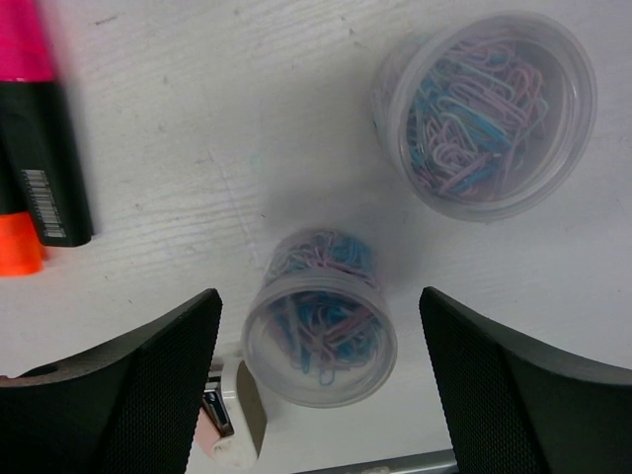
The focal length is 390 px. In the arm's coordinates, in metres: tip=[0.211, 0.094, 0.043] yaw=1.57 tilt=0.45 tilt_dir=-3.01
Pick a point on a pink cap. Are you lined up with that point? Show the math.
Pink cap: at (25, 59)
Spot straight below the gripper: (320, 289)
Error right in the image ≈ -0.114 m
Error up in the image ≈ 0.081 m
Image right, in the arm's axes = (cos(yaw), sin(yaw)) = (cos(1.57), sin(1.57)) = (0.001, 1.000)
Image up, in the arm's axes = (-sin(yaw), cos(yaw)) = (-1.000, 0.001)
Move = error right × image right + error up × image up = -0.114 × (0.001, 1.000) + 0.081 × (-1.000, 0.001) = (-0.081, -0.114) m
New position = tip + move = (0.211, 0.094) + (-0.081, -0.114) = (0.130, -0.020) m
Distance to move = √((-0.081)² + (-0.114)²) = 0.140 m
Lined up (within 0.02 m)? 0.140 ≥ 0.02, so no
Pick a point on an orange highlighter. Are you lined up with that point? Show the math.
Orange highlighter: at (21, 247)
Spot straight below the gripper: (320, 289)
Error right in the image ≈ -0.144 m
Error up in the image ≈ 0.001 m
Image right, in the arm's axes = (cos(yaw), sin(yaw)) = (cos(1.57), sin(1.57)) = (0.001, 1.000)
Image up, in the arm's axes = (-sin(yaw), cos(yaw)) = (-1.000, 0.001)
Move = error right × image right + error up × image up = -0.144 × (0.001, 1.000) + 0.001 × (-1.000, 0.001) = (-0.001, -0.144) m
New position = tip + move = (0.211, 0.094) + (-0.001, -0.144) = (0.210, -0.050) m
Distance to move = √((-0.001)² + (-0.144)²) = 0.144 m
Lined up (within 0.02 m)? 0.144 ≥ 0.02, so no
